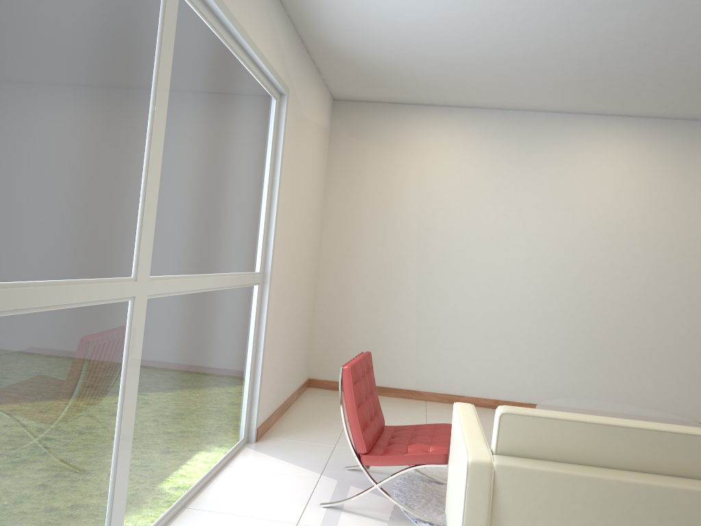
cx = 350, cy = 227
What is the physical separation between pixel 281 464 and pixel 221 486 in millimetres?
571

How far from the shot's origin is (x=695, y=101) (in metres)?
5.72

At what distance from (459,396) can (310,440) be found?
2241mm

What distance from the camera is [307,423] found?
5.18 meters

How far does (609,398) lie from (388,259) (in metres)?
2.69

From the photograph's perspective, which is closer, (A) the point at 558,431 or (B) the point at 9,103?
(B) the point at 9,103

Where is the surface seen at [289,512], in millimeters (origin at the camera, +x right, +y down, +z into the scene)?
(-337, 1588, 3374)

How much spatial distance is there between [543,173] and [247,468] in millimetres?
4273

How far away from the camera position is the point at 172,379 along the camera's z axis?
10.0 feet

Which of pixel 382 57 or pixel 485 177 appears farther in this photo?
pixel 485 177

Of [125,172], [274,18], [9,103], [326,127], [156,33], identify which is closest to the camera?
[9,103]

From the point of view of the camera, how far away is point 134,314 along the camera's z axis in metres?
2.57

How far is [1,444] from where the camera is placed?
5.94 feet

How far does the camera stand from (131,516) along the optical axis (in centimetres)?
272

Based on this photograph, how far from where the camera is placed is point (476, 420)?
279 centimetres

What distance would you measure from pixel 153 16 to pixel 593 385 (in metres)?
5.60

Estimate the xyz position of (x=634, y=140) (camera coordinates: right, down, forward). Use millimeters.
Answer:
(2991, -909, 6373)

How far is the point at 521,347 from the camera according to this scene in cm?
638

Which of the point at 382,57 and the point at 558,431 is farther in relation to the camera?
the point at 382,57

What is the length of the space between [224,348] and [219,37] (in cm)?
189

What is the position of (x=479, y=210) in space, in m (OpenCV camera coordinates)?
(1.39, -0.18, 6.52)

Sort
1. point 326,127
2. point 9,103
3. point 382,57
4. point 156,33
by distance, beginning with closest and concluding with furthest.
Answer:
1. point 9,103
2. point 156,33
3. point 382,57
4. point 326,127

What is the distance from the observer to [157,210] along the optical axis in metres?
2.73
